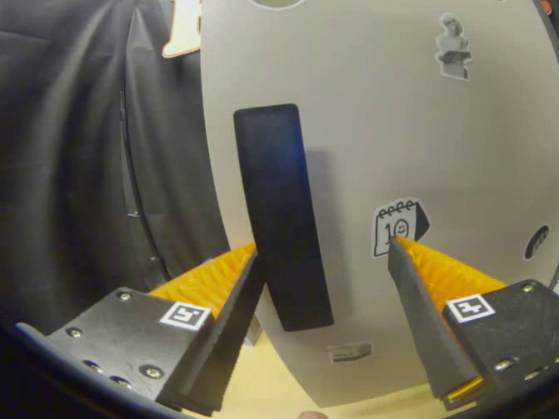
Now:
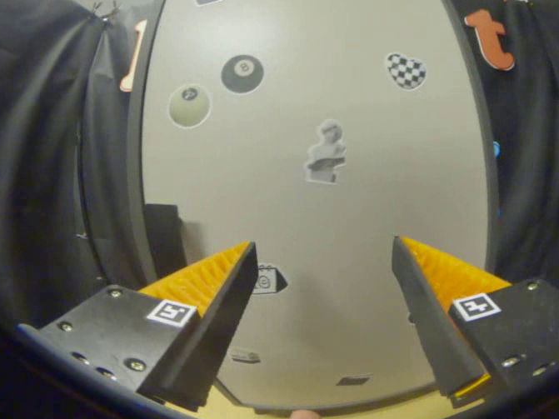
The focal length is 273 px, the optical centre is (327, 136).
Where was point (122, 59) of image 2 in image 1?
[160, 28]
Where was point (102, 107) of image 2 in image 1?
[145, 79]
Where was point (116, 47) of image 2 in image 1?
[151, 20]
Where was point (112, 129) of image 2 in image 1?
[159, 99]
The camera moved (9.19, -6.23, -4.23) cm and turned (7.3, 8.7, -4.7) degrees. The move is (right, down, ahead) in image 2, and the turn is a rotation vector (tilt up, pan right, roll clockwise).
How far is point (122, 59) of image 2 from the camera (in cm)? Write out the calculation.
Match in image 1: (160, 28)
Lens distortion: too large to triangulate
Estimated depth ≈ 75.7 cm
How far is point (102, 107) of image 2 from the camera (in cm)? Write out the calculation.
Match in image 1: (145, 79)
Lens distortion: too large to triangulate
Estimated depth ≈ 69.6 cm
